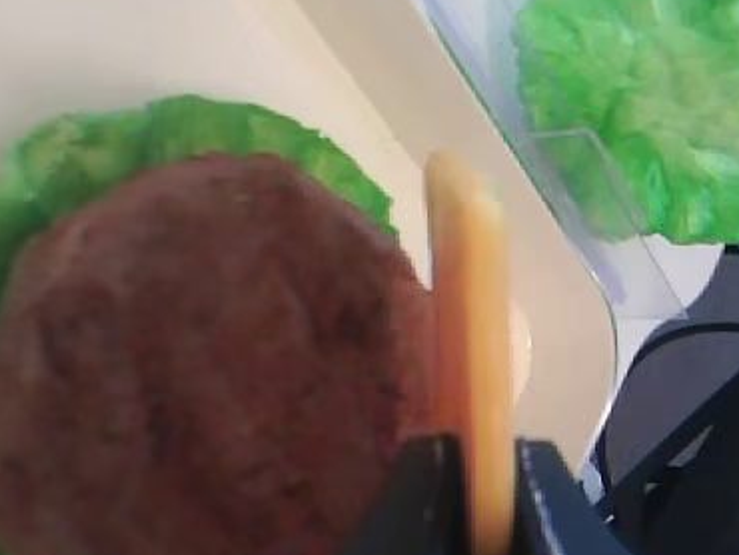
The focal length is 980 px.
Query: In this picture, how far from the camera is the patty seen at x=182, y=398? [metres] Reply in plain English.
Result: The z-distance from the camera to the patty seen at x=182, y=398 is 0.158 m.
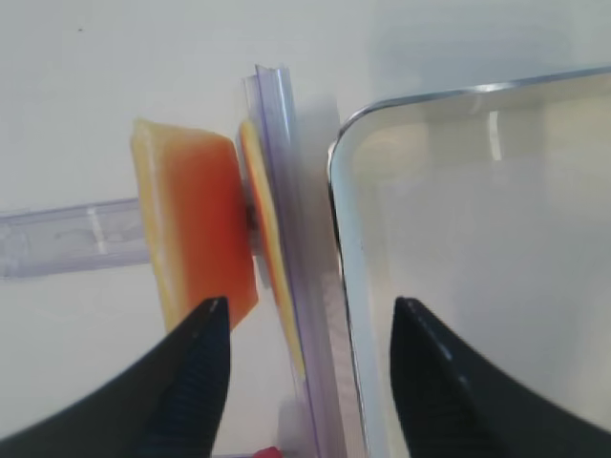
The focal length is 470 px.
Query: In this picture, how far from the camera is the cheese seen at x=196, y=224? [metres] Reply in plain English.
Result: The z-distance from the camera to the cheese seen at x=196, y=224 is 0.163 m.
